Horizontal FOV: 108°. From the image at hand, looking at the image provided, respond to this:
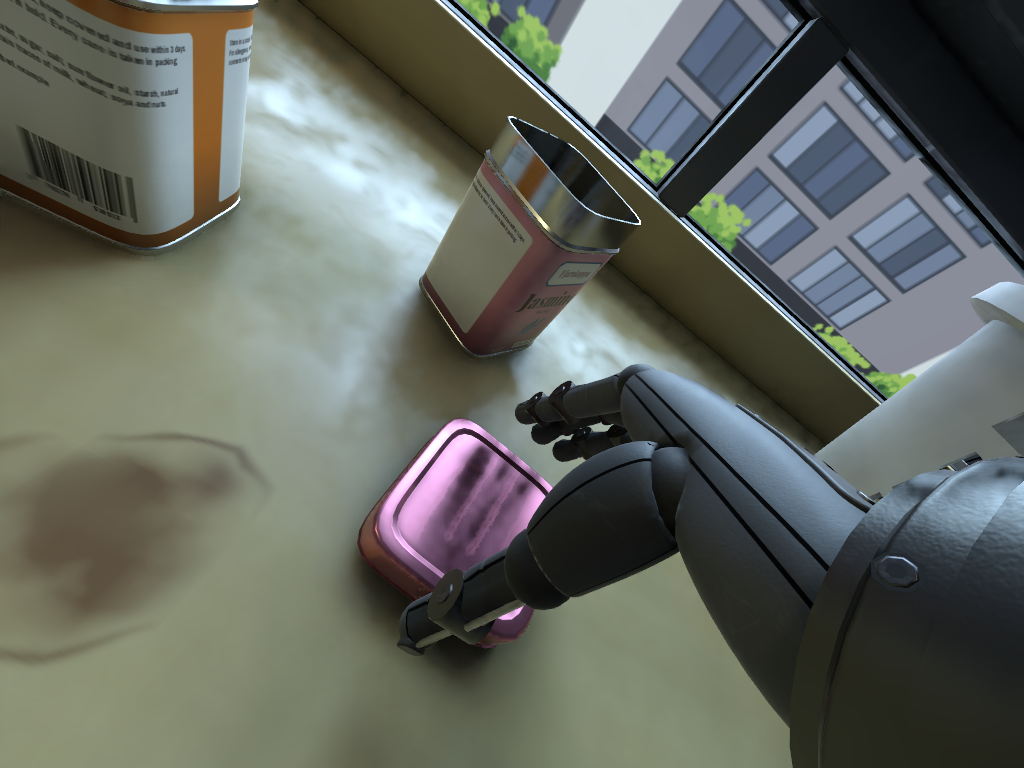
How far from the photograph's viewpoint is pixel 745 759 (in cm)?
18.5

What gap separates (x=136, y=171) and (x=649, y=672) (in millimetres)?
306

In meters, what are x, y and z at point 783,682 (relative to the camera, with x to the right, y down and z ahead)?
(0.037, 0.040, 0.050)

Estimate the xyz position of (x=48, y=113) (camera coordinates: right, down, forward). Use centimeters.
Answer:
(-15.2, -8.9, 12.2)

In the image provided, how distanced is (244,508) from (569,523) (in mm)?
119

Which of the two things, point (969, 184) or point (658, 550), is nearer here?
point (658, 550)

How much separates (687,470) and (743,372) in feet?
1.84

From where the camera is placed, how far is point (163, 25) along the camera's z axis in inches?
4.53

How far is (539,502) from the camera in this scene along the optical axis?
7.20 inches

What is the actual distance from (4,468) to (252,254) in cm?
12.7

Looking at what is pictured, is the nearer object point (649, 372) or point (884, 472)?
point (649, 372)

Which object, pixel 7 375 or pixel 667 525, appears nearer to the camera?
pixel 667 525

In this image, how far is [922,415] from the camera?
268 mm

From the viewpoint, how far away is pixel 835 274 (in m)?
1.20

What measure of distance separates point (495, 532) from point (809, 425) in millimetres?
615

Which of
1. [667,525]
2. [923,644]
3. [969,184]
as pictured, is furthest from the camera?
[969,184]

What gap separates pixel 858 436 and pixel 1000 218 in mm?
414

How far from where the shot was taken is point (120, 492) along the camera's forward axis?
0.12 meters

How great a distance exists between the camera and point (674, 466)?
74 mm

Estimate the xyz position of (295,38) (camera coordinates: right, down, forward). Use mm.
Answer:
(-211, -336, 361)

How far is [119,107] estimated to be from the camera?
0.12 metres

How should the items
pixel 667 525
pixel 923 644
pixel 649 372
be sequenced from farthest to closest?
pixel 649 372, pixel 667 525, pixel 923 644

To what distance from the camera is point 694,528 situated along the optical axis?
0.210 ft
